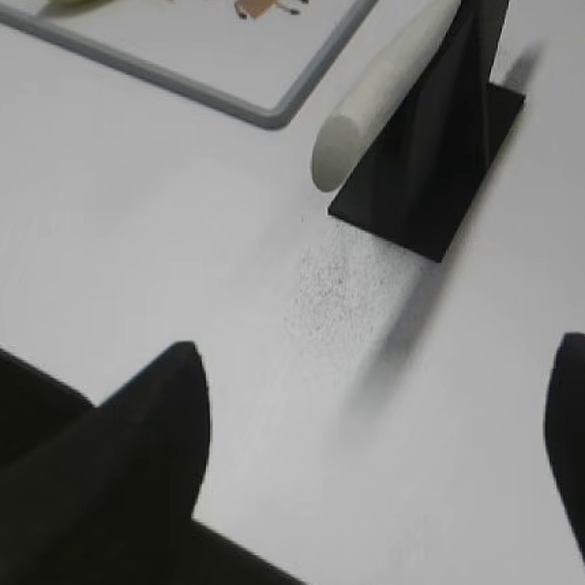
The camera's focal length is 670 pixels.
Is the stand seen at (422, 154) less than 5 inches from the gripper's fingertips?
No.
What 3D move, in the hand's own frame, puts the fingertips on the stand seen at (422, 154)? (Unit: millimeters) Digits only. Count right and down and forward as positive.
[26, 30, 256]
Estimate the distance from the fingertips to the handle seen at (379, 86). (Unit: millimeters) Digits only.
174
